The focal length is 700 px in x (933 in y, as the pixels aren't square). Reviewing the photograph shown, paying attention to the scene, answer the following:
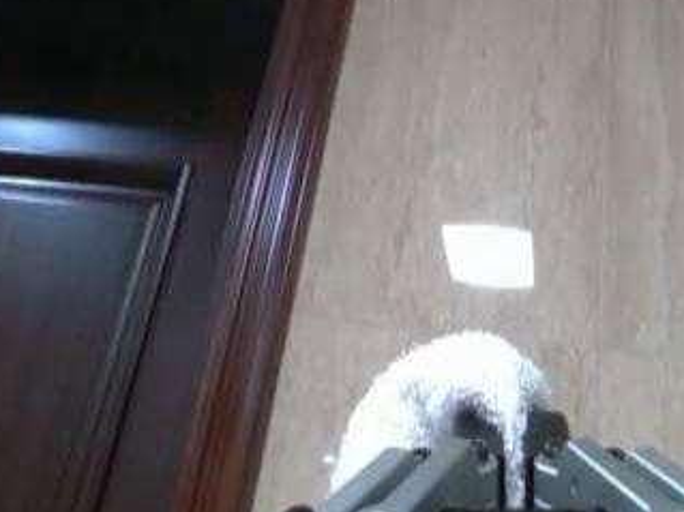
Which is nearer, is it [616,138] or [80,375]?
[616,138]

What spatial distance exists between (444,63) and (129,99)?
377 millimetres

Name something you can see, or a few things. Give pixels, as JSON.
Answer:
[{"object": "towel", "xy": [444, 393]}]

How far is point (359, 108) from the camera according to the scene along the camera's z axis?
61.6 cm

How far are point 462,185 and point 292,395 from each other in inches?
7.22

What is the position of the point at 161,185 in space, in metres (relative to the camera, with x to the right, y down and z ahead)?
(-0.182, -0.057, 0.770)

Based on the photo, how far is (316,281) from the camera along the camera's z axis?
572 millimetres

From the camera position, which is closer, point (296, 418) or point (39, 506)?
point (296, 418)

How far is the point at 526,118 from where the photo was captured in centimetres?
57.3

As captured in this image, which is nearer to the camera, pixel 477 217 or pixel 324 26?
pixel 477 217

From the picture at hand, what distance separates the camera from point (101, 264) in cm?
76.2

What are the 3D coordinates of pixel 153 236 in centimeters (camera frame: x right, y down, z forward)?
(-18.6, -1.7, 75.5)

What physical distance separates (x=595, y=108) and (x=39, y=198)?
588mm

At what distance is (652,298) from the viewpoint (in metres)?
0.497

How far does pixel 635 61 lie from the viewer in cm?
56.4

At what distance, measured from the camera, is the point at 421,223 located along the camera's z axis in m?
0.566

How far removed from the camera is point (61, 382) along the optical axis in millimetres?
730

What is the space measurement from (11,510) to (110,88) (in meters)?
0.337
